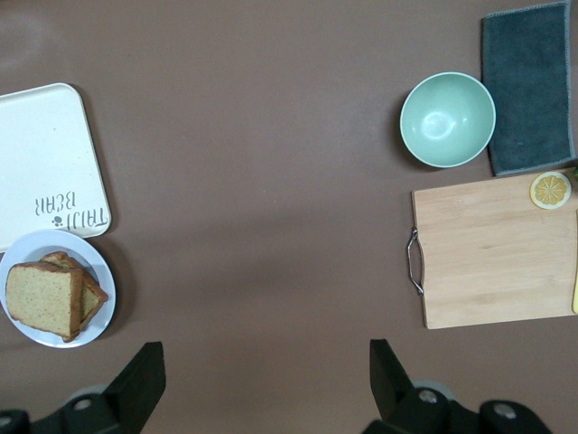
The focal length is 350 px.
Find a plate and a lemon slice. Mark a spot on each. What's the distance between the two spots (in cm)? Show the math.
Plate: at (39, 243), depth ≈ 60.7 cm
Lemon slice: at (551, 189), depth ≈ 53.7 cm
Gap in the image plane ≈ 85.0 cm
Depth gap = 60.7 - 53.7 = 7.0 cm
Straight-line distance = sqrt(gap in the image plane^2 + depth gap^2) = sqrt(85.0^2 + 7.0^2) = 85.3 cm
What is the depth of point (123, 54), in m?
0.57
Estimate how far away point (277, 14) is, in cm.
54.7
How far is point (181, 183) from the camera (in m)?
0.60
